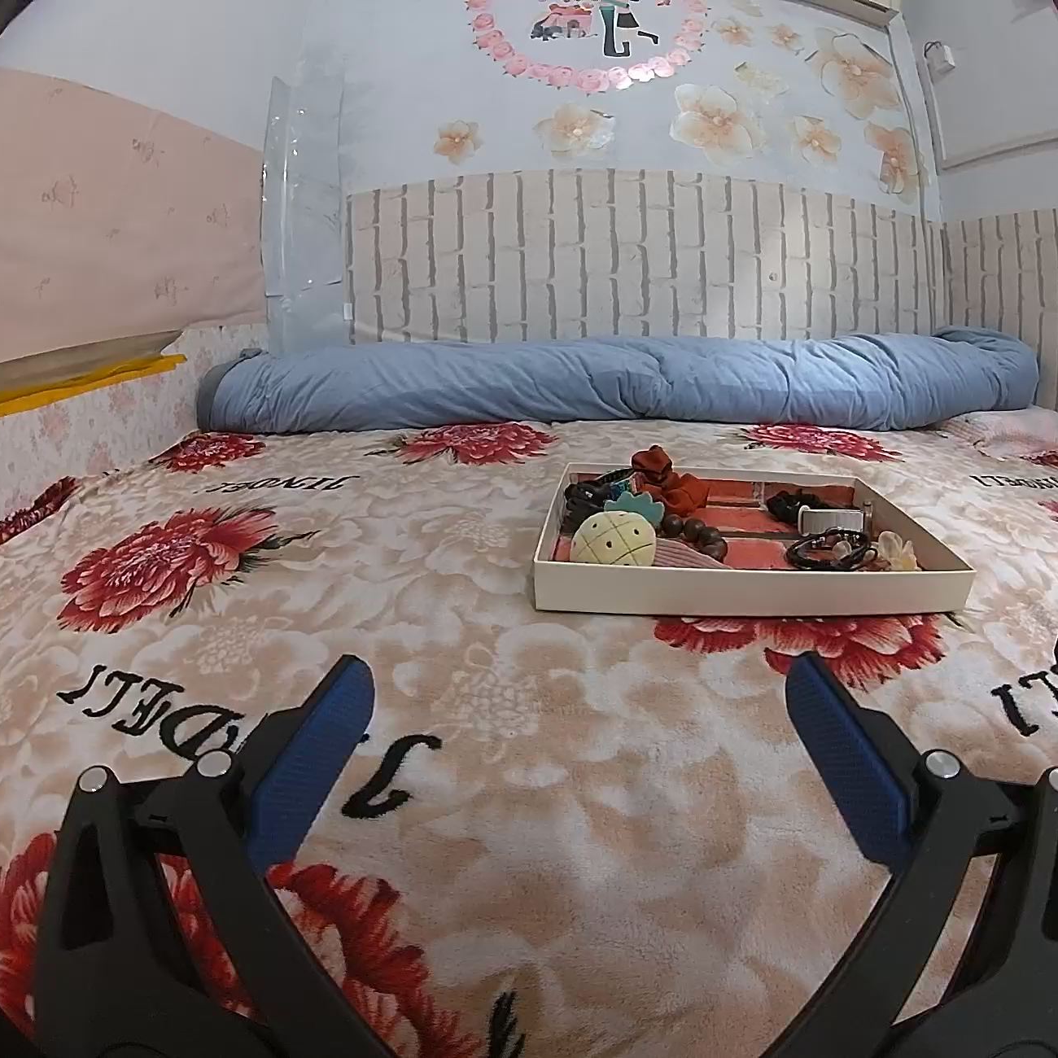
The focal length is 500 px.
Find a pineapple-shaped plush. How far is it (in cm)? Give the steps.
Pixel: (615, 538)
Endpoints: (575, 535), (655, 539)
Span in the image = sqrt((655 - 575)**2 + (539 - 535)**2) = 80 px
True span ~ 5.5 cm
Distance = focal length * true span / span in the image = 500 * 5.5 / 80 = 34.4 cm
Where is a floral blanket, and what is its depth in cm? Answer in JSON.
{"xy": [583, 839], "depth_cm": 16.6}
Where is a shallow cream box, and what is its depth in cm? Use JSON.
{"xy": [561, 585], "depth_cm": 31.5}
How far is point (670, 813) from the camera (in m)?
0.179
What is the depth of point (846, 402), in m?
0.889
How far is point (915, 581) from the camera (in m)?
0.295
